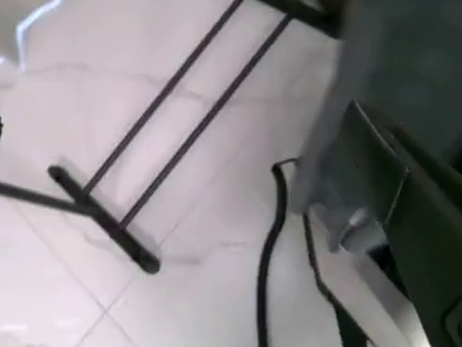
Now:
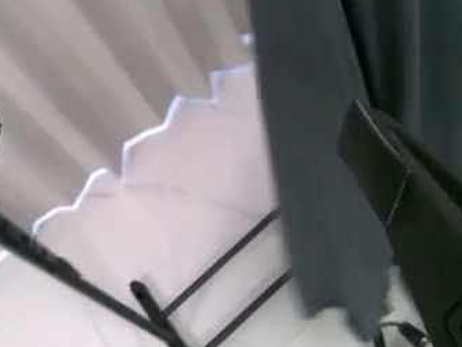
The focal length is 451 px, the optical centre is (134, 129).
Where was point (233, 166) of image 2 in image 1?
[133, 33]
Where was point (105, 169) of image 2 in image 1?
[2, 58]
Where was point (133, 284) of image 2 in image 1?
[51, 169]
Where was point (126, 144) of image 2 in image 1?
[19, 28]
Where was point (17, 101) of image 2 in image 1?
out of view
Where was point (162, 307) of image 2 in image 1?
[83, 185]
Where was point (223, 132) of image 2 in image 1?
out of view
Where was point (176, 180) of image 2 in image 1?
[77, 57]
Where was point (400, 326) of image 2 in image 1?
[296, 161]
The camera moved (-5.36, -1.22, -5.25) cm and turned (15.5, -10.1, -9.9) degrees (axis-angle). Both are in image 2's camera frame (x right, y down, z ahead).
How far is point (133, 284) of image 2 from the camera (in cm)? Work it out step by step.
Same point in image 1: (51, 169)
Lens distortion: small
With the camera's turn undone = (51, 169) rotated by (-15.5, 10.1, 9.9) degrees = (112, 287)
Shift in x = 112 − 133 = -21 px
Pixels from centre = 112 − 134 = -22 px
Depth = (focal length × move right − pixels from centre × move ahead) / shift = (451 × (-5.36) − (-22) × (-5.25)) / (-21) = (-2417.36 − 115.5) / (-21) = -2532.86 / (-21) = 120.6 cm
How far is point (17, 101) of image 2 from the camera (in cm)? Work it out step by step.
Same point in image 1: out of view, so can't triangulate
Estimated depth ≈ 125.7 cm
